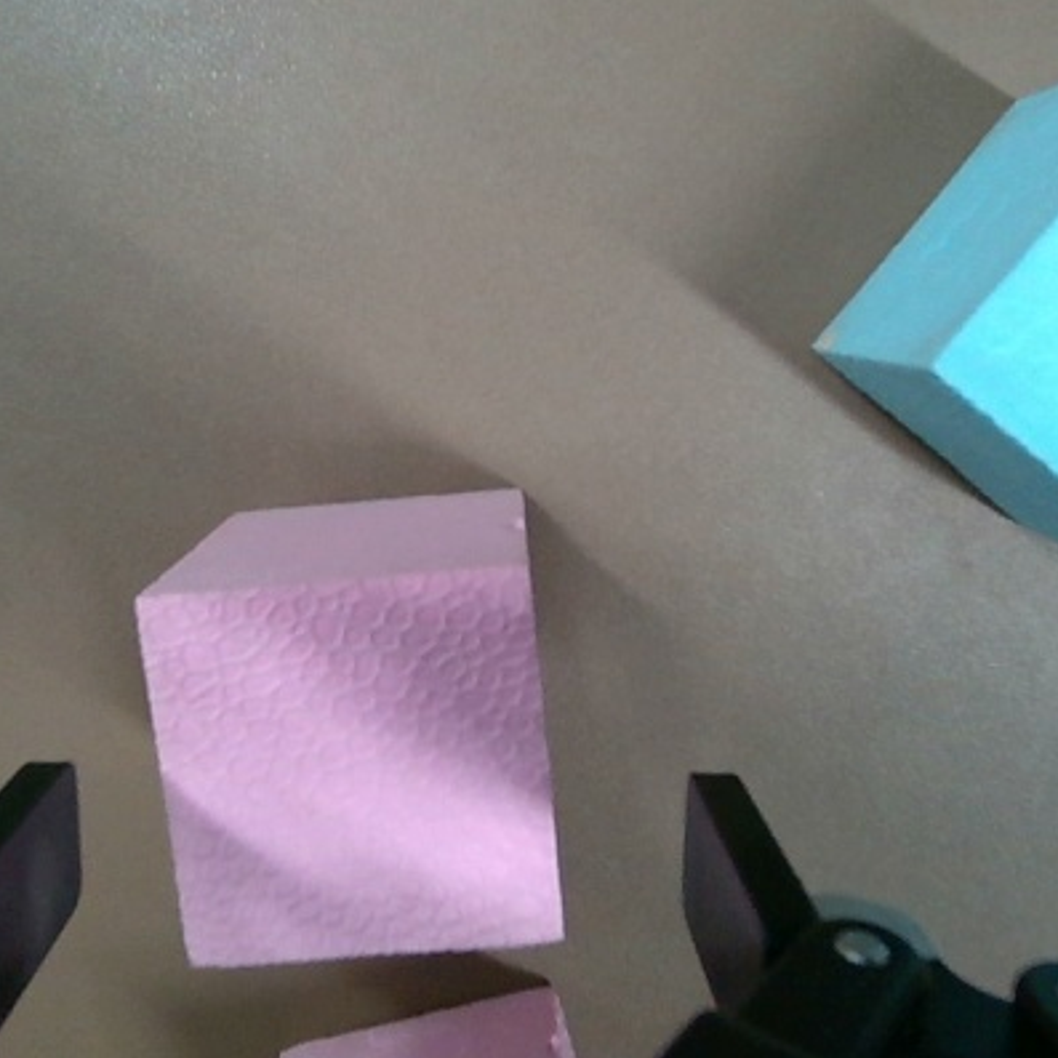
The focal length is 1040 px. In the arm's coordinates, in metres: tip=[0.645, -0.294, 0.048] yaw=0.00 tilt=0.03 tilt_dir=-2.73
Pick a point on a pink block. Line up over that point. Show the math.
Pink block: at (342, 667)
Going straight down, the gripper lands at: (383, 823)
Gap right in the picture ≈ -0.004 m
Gap up in the picture ≈ 0.029 m
Picture right, in the arm's axes = (cos(yaw), sin(yaw)) = (cos(0.00), sin(0.00)) = (1.000, 0.000)
Picture up, in the arm's axes = (-sin(yaw), cos(yaw)) = (0.000, 1.000)
Move = gap right * picture right + gap up * picture up = -0.004 * (1.000, 0.000) + 0.029 * (0.000, 1.000) = (-0.004, 0.029) m
Goal = tip + move = (0.645, -0.294) + (-0.004, 0.029) = (0.641, -0.265) m
Length of the move = sqrt((-0.004)^2 + 0.029^2) = 0.029 m
Lined up to begin with (within 0.02 m)? 0.029 >= 0.02, so no
